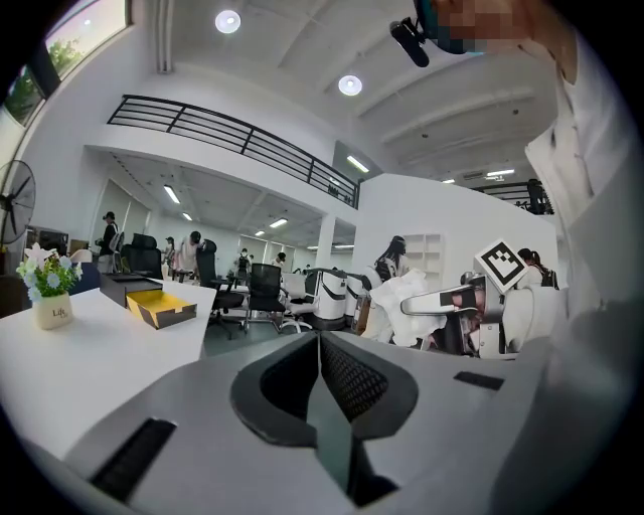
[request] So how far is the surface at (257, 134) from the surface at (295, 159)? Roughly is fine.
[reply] roughly 39 inches
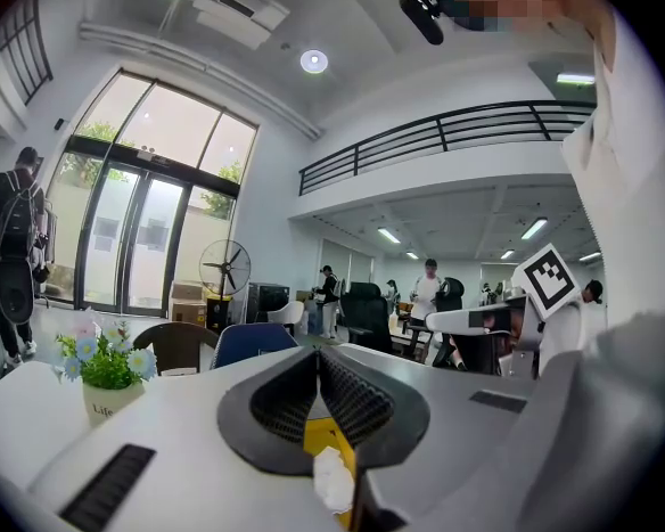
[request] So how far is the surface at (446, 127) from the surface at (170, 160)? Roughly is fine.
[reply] roughly 179 inches
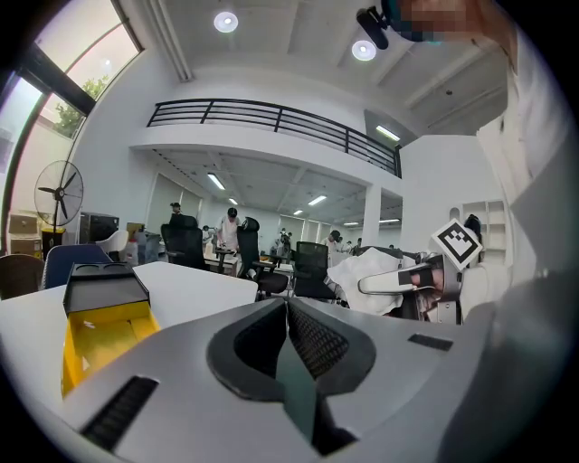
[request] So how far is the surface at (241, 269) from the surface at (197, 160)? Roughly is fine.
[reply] roughly 128 inches
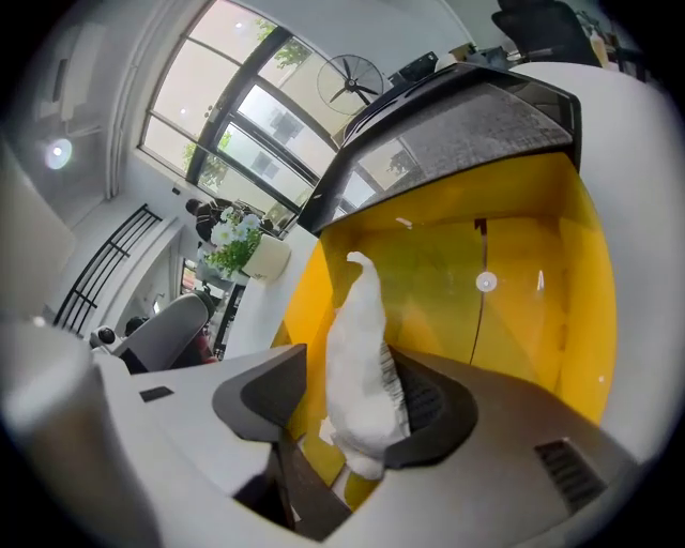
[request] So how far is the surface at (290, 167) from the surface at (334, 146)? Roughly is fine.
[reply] roughly 37 inches
